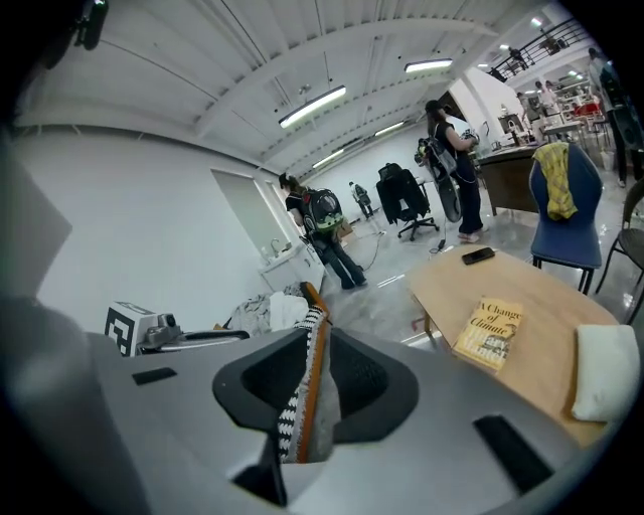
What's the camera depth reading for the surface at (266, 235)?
Roughly 2.71 meters

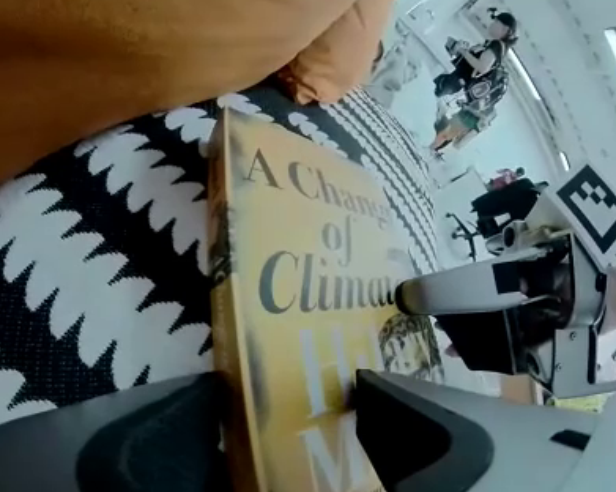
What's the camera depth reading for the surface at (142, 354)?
Roughly 0.08 meters

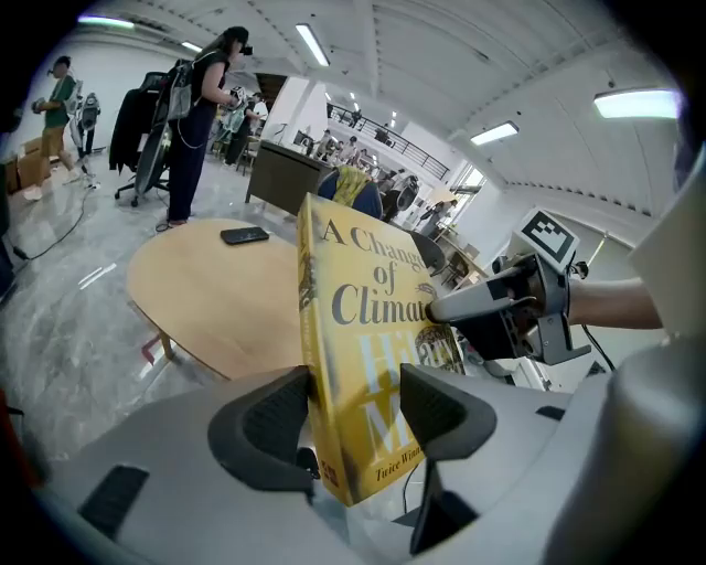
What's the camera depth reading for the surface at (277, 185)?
Roughly 1.54 meters

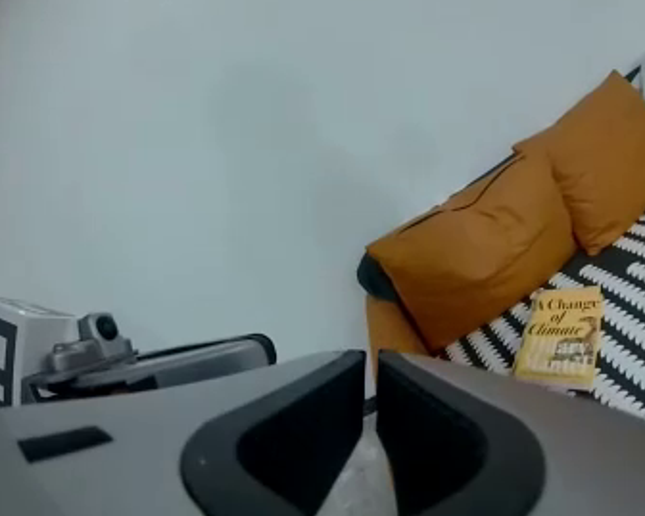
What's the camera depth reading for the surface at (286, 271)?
Roughly 0.94 meters

